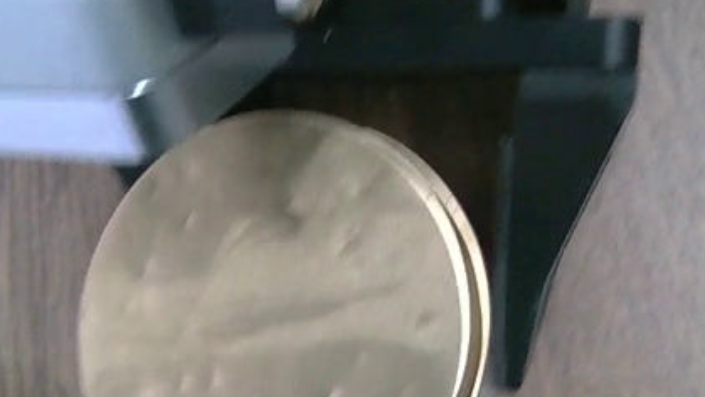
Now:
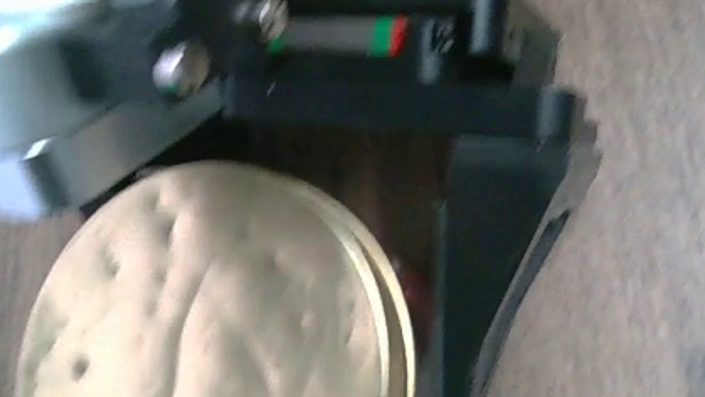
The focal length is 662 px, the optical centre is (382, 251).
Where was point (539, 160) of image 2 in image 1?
[609, 87]
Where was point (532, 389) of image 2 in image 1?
[589, 334]
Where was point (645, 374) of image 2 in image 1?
[701, 308]
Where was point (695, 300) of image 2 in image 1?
out of view
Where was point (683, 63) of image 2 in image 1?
out of view
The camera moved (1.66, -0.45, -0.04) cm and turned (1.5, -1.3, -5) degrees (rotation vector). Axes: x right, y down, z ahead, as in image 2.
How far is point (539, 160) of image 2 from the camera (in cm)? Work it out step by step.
In image 1: (609, 87)
Lens distortion: small
Corrected for the turn = (609, 87) rotated by (-1.5, 1.3, 5) degrees = (637, 125)
Parallax in x = 637 - 539 = 98 px
Pixels from centre = 637 - 382 = 255 px
Depth = (focal length * move right - pixels from centre * move ahead) / parallax = (662 * 1.66 - 255 * (-0.04)) / 98 = (1098.92 - (-10.2)) / 98 = 1109.12 / 98 = 11.3 cm
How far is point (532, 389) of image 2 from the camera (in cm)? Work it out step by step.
In image 1: (589, 334)
Lens distortion: small
Corrected for the turn = (589, 334) rotated by (-1.5, 1.3, 5) degrees = (598, 371)
Parallax in x = 598 - 532 = 66 px
Pixels from centre = 598 - 382 = 216 px
Depth = (focal length * move right - pixels from centre * move ahead) / parallax = (662 * 1.66 - 216 * (-0.04)) / 66 = (1098.92 - (-8.64)) / 66 = 1107.56 / 66 = 16.8 cm
